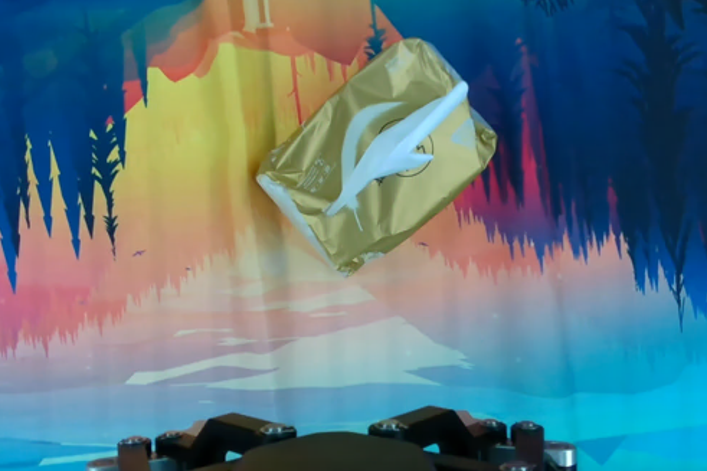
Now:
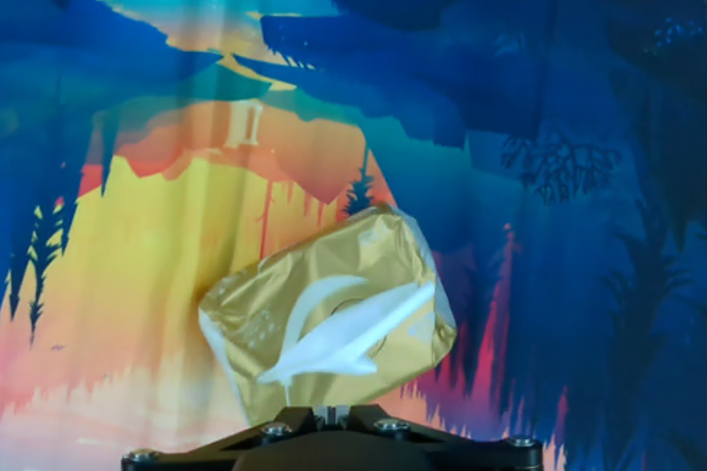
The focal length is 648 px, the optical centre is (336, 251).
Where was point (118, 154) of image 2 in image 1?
[152, 66]
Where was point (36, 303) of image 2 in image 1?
[110, 217]
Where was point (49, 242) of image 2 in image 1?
[109, 159]
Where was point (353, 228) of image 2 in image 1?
[379, 60]
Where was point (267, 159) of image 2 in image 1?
[284, 37]
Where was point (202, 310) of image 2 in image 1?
[261, 175]
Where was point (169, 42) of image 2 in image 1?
out of view
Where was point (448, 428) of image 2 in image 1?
[510, 242]
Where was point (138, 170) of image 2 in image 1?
[172, 76]
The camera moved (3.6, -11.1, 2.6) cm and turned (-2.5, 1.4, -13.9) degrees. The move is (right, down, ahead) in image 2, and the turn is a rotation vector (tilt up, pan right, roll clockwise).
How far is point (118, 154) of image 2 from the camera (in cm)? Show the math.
Same point in image 1: (152, 66)
Lens distortion: small
Corrected for the turn = (152, 66) rotated by (2.5, -1.4, 13.9) degrees = (187, -8)
Parallax in y = -8 − 154 = -162 px
Pixels from centre = -8 − 251 = -259 px
Depth = (focal length × move down − pixels from centre × move ahead) / parallax = (648 × (-11.1) − (-259) × 2.6) / (-162) = (-7192.8 − (-673.4)) / (-162) = -6519.4 / (-162) = 40.2 cm
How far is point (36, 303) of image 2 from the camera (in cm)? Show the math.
Same point in image 1: (110, 217)
Lens distortion: small
Corrected for the turn = (110, 217) rotated by (2.5, -1.4, 13.9) degrees = (110, 132)
Parallax in y = 132 − 303 = -171 px
Pixels from centre = 132 − 251 = -119 px
Depth = (focal length × move down − pixels from centre × move ahead) / parallax = (648 × (-11.1) − (-119) × 2.6) / (-171) = (-7192.8 − (-309.4)) / (-171) = -6883.4 / (-171) = 40.3 cm
